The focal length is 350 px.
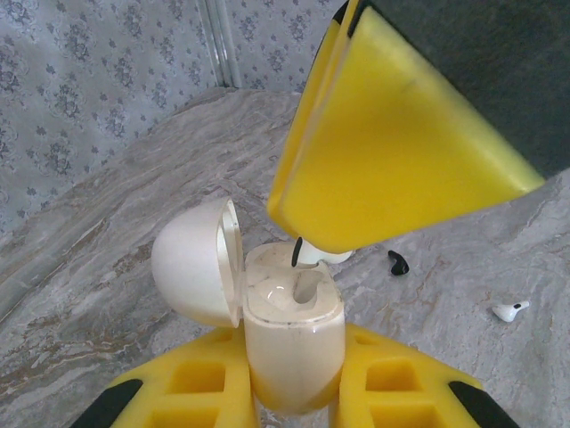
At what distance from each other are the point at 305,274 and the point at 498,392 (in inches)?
9.67

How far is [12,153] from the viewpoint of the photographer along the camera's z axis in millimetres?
464

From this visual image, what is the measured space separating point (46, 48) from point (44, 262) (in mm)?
301

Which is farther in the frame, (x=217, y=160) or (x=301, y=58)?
(x=301, y=58)

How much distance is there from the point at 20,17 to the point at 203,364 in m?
0.575

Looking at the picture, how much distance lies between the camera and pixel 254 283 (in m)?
0.075

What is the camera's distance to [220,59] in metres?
0.790

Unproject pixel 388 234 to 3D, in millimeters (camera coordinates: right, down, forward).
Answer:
(17, 4, 60)

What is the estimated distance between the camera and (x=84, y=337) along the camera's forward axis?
1.045ft

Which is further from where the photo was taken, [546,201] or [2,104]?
[2,104]

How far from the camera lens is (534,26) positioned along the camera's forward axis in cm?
3.9

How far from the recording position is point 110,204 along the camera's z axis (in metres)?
0.473

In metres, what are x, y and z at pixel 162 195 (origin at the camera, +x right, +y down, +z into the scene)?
(-0.173, -0.026, 0.476)

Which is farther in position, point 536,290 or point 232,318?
point 536,290

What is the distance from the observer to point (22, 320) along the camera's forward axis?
34.1 cm

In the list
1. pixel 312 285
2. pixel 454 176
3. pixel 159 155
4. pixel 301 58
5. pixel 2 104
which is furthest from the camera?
pixel 301 58

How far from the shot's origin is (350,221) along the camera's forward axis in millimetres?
62

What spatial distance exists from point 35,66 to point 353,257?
19.31 inches

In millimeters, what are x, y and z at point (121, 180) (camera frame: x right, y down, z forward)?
(-249, -50, 516)

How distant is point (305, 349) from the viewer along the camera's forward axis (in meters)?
0.062

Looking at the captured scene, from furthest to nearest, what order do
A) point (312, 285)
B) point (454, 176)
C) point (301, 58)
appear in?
point (301, 58)
point (312, 285)
point (454, 176)

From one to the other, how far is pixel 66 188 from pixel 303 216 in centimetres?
58.8

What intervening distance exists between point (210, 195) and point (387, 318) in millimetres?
275
